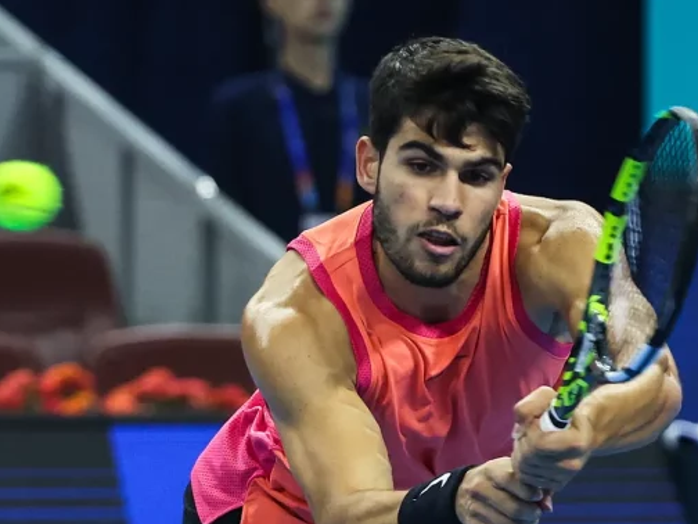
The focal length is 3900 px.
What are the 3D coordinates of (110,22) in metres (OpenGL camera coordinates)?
(-1.20, 1.20, -19.54)

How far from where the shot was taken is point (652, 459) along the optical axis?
1066cm

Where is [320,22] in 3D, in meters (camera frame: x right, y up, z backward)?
(-0.10, 0.88, -14.29)

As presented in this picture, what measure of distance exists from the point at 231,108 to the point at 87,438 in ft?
12.7

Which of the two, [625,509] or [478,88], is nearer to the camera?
[478,88]

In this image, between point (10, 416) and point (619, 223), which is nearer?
point (619, 223)

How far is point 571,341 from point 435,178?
1.96 ft

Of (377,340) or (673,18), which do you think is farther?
(673,18)

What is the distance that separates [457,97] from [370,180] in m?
0.59

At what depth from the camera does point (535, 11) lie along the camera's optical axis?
18.7 m

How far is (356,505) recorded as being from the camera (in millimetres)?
6541

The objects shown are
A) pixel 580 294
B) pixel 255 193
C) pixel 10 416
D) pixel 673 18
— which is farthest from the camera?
pixel 673 18

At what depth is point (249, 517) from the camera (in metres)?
7.86

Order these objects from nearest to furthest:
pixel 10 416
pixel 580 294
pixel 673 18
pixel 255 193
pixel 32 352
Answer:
pixel 580 294 → pixel 10 416 → pixel 32 352 → pixel 255 193 → pixel 673 18

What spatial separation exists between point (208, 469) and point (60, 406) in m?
3.19

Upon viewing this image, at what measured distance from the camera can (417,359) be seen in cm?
722

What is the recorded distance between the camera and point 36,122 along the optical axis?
17.1m

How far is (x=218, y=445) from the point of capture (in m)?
8.19

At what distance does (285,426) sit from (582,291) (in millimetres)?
583

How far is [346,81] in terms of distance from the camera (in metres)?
14.5

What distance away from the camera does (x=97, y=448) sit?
1054cm

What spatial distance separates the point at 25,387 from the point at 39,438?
98cm

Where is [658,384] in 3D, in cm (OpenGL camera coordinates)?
(54, -21, -678)
